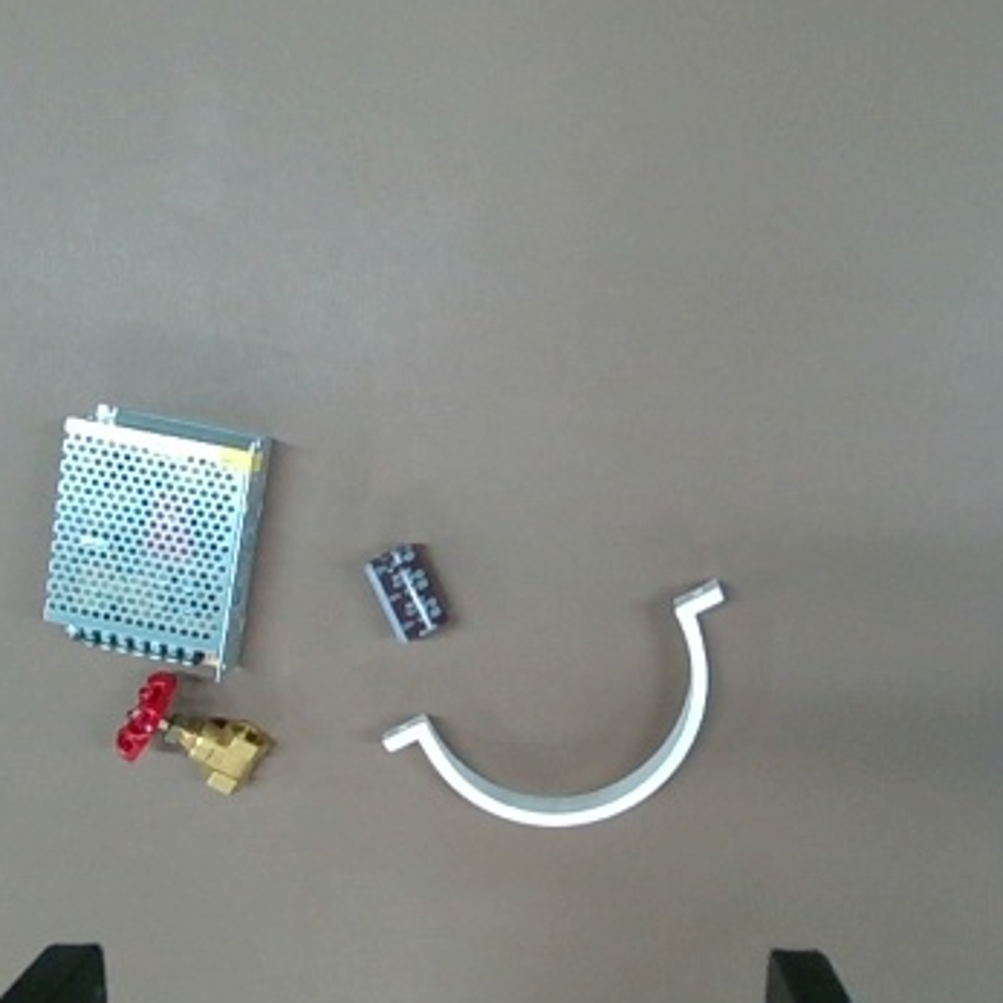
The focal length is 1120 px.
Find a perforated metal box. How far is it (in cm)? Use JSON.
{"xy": [160, 495], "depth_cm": 57.9}
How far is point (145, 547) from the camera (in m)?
0.585
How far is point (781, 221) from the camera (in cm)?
57.2
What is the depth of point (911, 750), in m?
0.616
